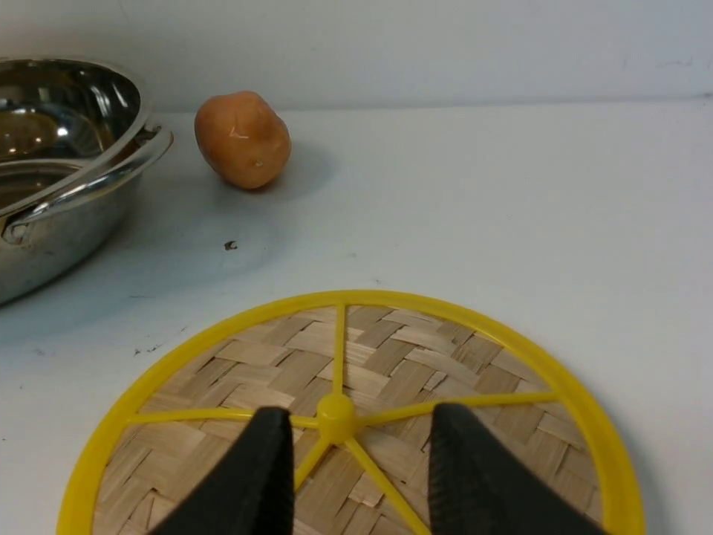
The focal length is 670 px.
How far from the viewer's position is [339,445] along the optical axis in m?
0.27

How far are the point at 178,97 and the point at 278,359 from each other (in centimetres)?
35.8

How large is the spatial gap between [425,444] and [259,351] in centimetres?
10.0

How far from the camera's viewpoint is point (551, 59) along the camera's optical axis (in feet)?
1.76

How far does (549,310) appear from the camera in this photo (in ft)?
1.15

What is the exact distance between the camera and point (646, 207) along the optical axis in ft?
1.38

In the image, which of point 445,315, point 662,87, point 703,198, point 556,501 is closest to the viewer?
point 556,501

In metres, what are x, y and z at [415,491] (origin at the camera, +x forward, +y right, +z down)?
(0.258, 0.023, 0.086)

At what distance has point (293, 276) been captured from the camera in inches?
15.41

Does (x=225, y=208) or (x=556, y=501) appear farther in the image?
(x=225, y=208)

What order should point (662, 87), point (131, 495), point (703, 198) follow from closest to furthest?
point (131, 495), point (703, 198), point (662, 87)

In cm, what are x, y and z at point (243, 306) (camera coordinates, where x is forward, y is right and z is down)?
(37.1, -6.2, 2.2)

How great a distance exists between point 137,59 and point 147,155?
0.25 metres

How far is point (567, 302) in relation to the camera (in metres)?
0.35

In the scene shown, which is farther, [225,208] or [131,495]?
[225,208]

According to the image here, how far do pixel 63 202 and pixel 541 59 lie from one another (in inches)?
14.82

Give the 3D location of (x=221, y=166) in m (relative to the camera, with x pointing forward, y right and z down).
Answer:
(0.451, -0.090, -0.068)

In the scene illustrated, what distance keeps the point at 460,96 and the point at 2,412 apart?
16.23 inches

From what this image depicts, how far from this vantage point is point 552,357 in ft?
1.04

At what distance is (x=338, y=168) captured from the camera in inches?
19.49

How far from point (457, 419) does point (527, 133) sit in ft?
1.44

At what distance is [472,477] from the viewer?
0.09m

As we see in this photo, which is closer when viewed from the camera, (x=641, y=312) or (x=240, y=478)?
(x=240, y=478)
